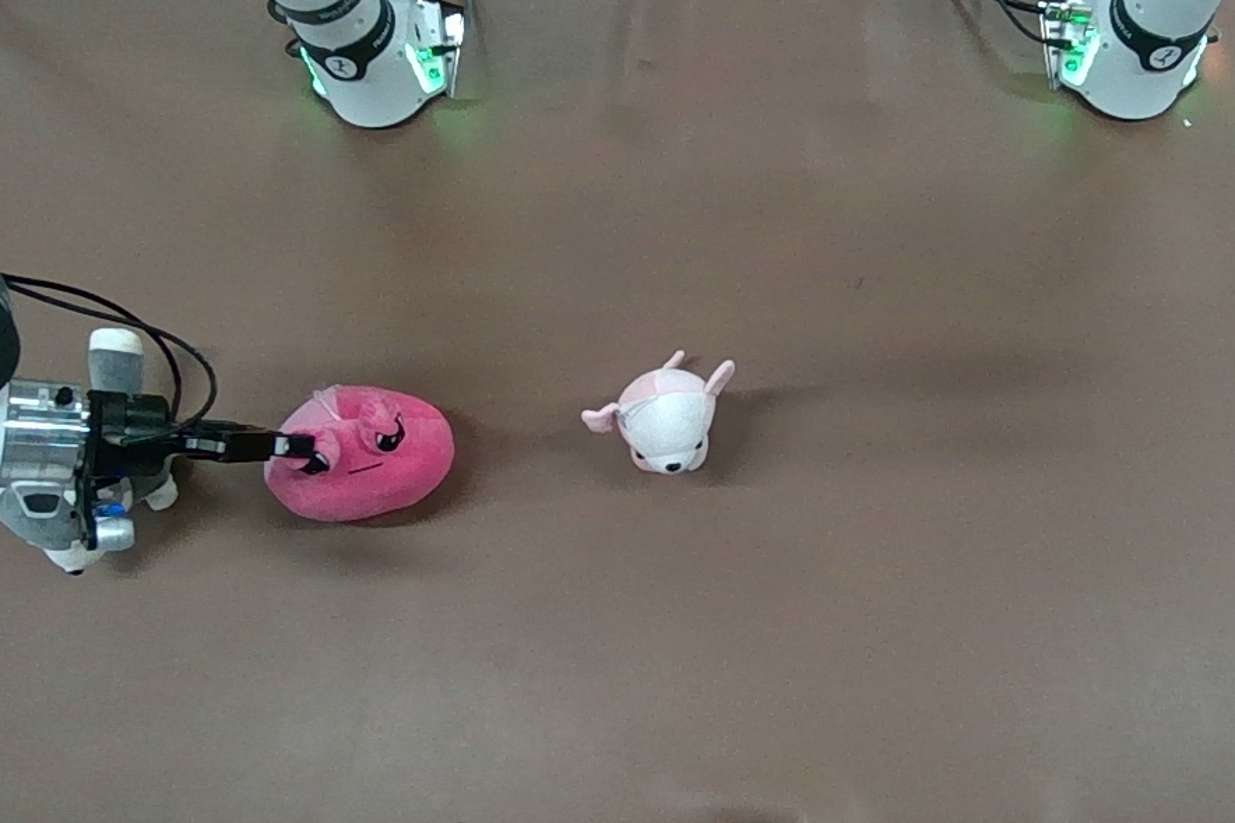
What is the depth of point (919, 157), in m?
1.264
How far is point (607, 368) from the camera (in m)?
1.161
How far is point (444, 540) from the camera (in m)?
1.087
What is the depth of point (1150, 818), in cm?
96.7
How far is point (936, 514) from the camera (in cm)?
108.3
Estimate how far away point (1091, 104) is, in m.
1.283
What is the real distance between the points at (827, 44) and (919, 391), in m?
0.543
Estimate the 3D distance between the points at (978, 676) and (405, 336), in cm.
81.4
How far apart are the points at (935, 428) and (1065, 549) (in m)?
0.205
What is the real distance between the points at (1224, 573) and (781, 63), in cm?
88.0
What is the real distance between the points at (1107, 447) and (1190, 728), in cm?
32.3
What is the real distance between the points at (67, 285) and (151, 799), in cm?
67.7
